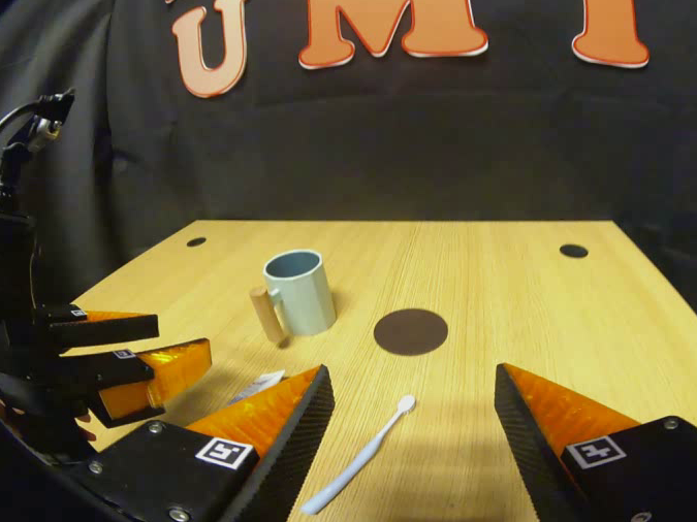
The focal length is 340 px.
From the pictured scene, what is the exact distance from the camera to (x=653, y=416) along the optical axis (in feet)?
0.550

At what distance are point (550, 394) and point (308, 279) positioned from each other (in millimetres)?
294

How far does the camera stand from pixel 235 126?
688 mm

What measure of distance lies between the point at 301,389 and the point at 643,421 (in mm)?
296

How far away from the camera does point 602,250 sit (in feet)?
1.422

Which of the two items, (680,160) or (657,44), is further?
(680,160)

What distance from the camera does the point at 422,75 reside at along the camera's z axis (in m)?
0.484

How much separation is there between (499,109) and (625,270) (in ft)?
1.236

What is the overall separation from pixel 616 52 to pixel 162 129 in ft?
3.662

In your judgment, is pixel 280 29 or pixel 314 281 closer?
pixel 314 281

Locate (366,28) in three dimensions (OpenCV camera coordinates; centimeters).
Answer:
(0.8, -47.7, 46.1)

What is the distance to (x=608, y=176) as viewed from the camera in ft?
1.478

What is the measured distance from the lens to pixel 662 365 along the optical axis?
20.9 centimetres

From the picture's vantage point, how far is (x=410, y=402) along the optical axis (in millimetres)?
278

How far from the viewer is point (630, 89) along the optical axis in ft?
1.080

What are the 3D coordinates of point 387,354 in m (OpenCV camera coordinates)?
(0.040, 0.118, 0.350)

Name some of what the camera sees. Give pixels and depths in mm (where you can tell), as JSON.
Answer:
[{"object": "cup", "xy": [299, 291], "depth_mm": 368}, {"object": "white toothbrush", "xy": [361, 457], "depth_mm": 229}, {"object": "toothpaste", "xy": [258, 386]}]

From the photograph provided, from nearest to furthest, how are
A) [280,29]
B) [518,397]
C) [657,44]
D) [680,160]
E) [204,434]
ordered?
[204,434] < [518,397] < [657,44] < [680,160] < [280,29]
